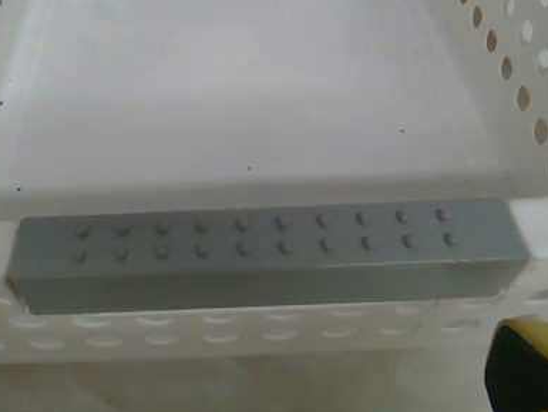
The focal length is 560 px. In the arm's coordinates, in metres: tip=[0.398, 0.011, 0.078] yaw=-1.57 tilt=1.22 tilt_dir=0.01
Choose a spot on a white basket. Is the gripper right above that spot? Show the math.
White basket: pixel (231, 9)
Going straight down, the gripper lands at: (208, 343)
Gap right in the picture ≈ 0.009 m
Gap up in the picture ≈ 0.181 m
Picture right, in the arm's axes = (cos(yaw), sin(yaw)) = (cos(-1.57), sin(-1.57)) = (0.001, -1.000)
Picture up, in the arm's axes = (-sin(yaw), cos(yaw)) = (1.000, 0.001)
Move = gap right · picture right + gap up · picture up = 0.009 · (0.001, -1.000) + 0.181 · (1.000, 0.001) = (0.181, -0.009) m
Target = tip + move = (0.398, 0.011) + (0.181, -0.009) = (0.579, 0.002) m
Length of the move = √(0.181² + (-0.009)²) = 0.181 m
Lined up (within 0.02 m)? 0.181 ≥ 0.02, so no
